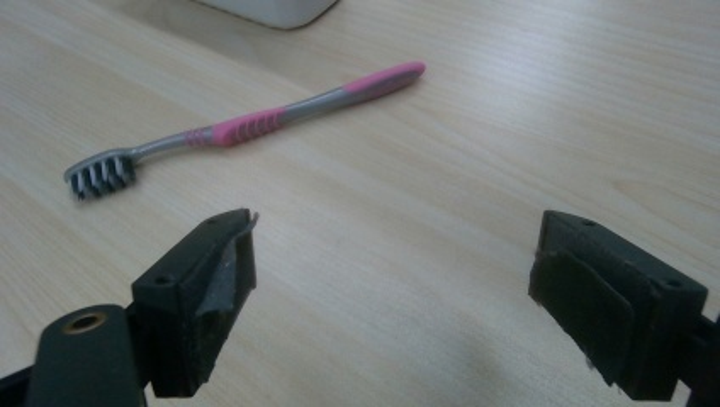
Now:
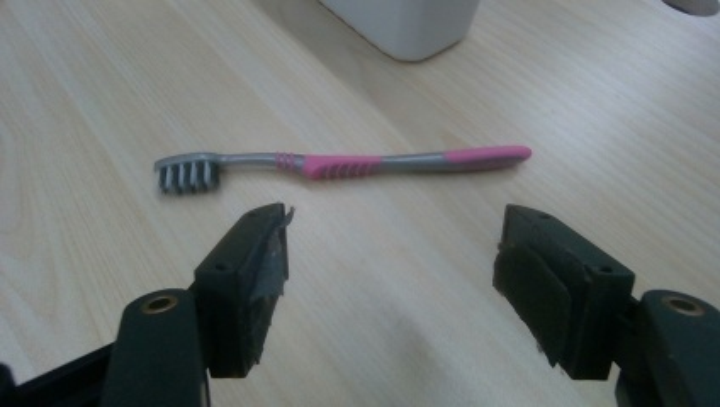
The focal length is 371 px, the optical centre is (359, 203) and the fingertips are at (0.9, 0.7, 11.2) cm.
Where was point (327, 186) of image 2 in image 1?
[243, 149]
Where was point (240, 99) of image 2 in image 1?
[140, 101]
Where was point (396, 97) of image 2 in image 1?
[292, 60]
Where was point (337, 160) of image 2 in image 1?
[241, 120]
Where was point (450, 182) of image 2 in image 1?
[359, 112]
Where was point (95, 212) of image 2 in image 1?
[15, 237]
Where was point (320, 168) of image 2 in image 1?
[228, 133]
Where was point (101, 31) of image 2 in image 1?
out of view
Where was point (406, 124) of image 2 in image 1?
[305, 78]
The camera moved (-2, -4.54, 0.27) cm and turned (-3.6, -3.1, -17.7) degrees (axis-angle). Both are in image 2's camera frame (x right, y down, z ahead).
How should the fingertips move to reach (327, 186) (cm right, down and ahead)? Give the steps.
Match in image 1: (243, 149)
Lens distortion: small
Without the rotation = (243, 149) rotated by (3.6, 3.1, 17.7) degrees = (288, 96)
Shift in y = 96 - 186 = -90 px
Pixels from centre = 96 - 203 = -107 px
Depth = (focal length · move down - pixels from centre · move ahead) / shift = (371 · (-4.54) - (-107) · 0.27) / (-90) = (-1684.34 - (-28.89)) / (-90) = -1655.45 / (-90) = 18.4 cm
Right of the camera = (x - centre x) · depth / focal length = (327 - 359) · 18.4 / 371 = -1.6 cm
Down from the camera = (y - centre y) · depth / focal length = (186 - 203) · 18.4 / 371 = -0.8 cm
From the fingertips = (right, down, depth) - fingertips = (-1.6, -0.8, 18.4) - (0.9, 0.7, 11.2) = (-2.5, -1.5, 7.2) cm
Between the fingers? no
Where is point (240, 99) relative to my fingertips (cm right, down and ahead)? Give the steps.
Match in image 1: (140, 101)
Lens distortion: small
Without the rotation = (140, 101) rotated by (3.6, 3.1, 17.7) degrees = (205, 20)
Shift in y = 20 - 99 = -79 px
Pixels from centre = 20 - 203 = -183 px
Depth = (focal length · move down - pixels from centre · move ahead) / shift = (371 · (-4.54) - (-183) · 0.27) / (-79) = (-1684.34 - (-49.41)) / (-79) = -1634.93 / (-79) = 20.7 cm
Right of the camera = (x - centre x) · depth / focal length = (240 - 359) · 20.7 / 371 = -6.6 cm
Down from the camera = (y - centre y) · depth / focal length = (99 - 203) · 20.7 / 371 = -5.8 cm
From the fingertips = (right, down, depth) - fingertips = (-6.6, -5.8, 20.7) - (0.9, 0.7, 11.2) = (-7.5, -6.5, 9.5) cm
Between the fingers? no
